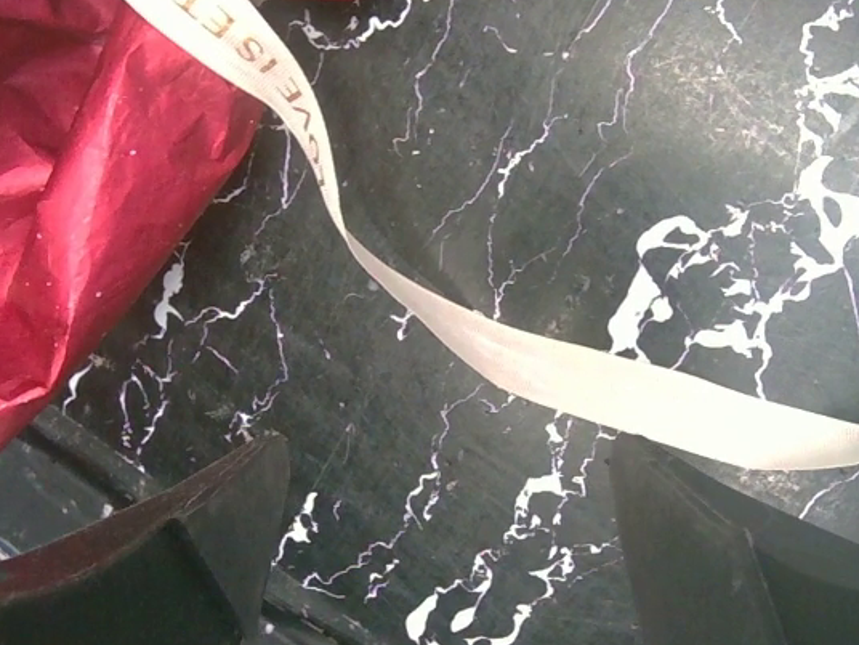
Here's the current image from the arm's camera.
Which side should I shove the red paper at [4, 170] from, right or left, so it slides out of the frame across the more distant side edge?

left

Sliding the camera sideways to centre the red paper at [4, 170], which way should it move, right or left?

left

